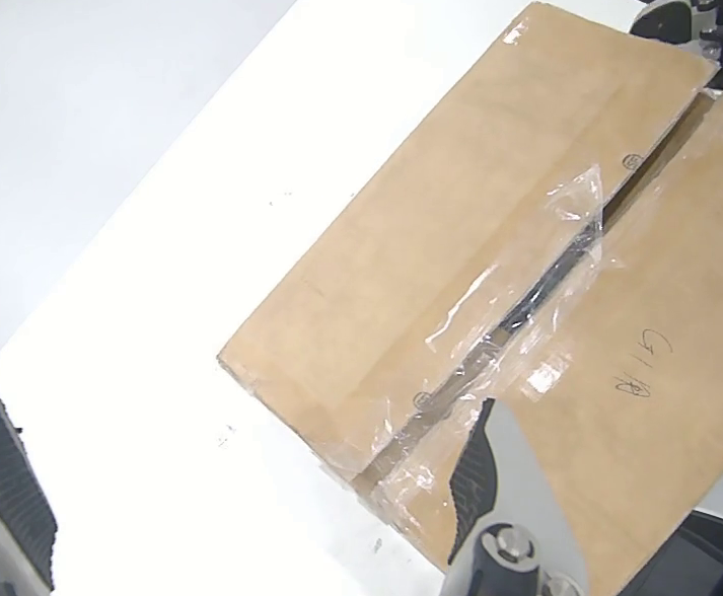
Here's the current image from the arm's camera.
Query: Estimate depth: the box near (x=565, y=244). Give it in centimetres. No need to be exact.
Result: 30
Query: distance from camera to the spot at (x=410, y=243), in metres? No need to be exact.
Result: 0.32
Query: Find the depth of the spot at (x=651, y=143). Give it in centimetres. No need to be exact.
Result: 32
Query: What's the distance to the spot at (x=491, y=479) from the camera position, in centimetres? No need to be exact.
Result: 11
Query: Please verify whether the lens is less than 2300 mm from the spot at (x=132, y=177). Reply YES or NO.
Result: YES
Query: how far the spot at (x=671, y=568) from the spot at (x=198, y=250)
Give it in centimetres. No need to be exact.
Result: 77
